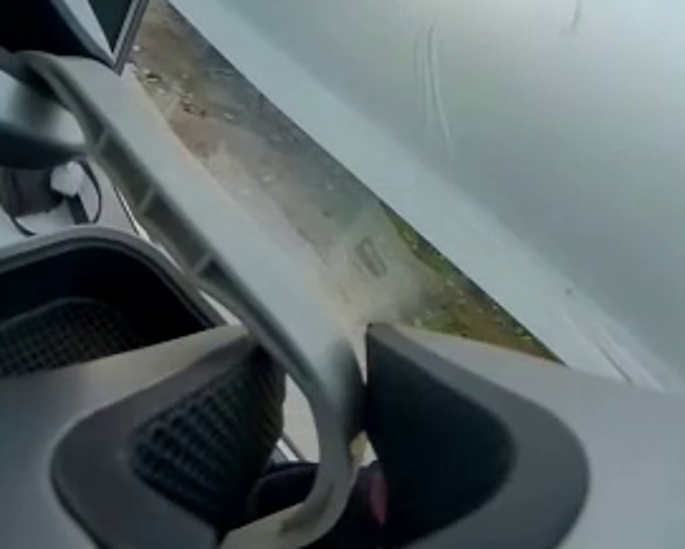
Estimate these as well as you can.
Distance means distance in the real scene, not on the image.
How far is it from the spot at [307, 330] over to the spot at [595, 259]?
217 millimetres

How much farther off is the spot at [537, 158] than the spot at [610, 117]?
33 millimetres

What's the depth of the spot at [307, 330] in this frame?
102 millimetres

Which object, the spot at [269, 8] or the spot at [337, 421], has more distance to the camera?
The spot at [269, 8]

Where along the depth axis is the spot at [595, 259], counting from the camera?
231 millimetres

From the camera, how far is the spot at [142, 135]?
95 millimetres

